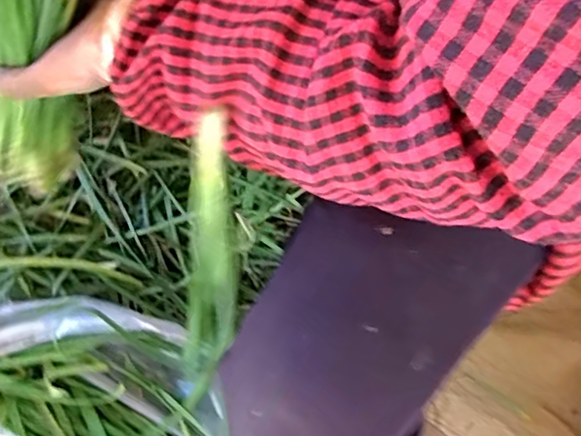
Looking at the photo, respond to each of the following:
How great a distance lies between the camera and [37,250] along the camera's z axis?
1.954 ft

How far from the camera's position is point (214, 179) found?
0.328 metres

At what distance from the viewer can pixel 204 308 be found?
0.417 m

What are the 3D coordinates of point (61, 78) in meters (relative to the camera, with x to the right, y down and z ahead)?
(-0.158, -0.096, 0.368)

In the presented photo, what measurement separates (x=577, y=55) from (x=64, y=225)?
596 mm

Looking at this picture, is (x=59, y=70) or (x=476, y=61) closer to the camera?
(x=476, y=61)

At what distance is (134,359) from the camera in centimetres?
53.7

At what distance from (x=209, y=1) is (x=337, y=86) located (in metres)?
0.111

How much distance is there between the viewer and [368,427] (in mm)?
264

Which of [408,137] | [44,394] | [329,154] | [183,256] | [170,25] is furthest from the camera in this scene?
[183,256]

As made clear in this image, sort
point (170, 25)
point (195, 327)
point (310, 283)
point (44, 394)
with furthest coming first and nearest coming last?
point (44, 394), point (195, 327), point (170, 25), point (310, 283)

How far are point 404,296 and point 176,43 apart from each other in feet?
0.634

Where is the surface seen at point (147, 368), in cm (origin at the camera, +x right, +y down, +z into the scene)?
(-14.4, 15.2, 53.8)

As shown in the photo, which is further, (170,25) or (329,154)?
(170,25)

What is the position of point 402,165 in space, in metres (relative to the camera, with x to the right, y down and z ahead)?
(0.047, -0.022, 0.222)

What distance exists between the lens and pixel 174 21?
0.311 m

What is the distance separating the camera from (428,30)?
6.63 inches

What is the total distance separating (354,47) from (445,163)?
0.212 ft

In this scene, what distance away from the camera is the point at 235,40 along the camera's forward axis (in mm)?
284

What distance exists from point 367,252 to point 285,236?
40.5 cm

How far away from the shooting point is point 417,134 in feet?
0.685

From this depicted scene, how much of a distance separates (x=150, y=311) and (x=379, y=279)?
16.30 inches

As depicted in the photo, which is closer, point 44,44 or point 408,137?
point 408,137
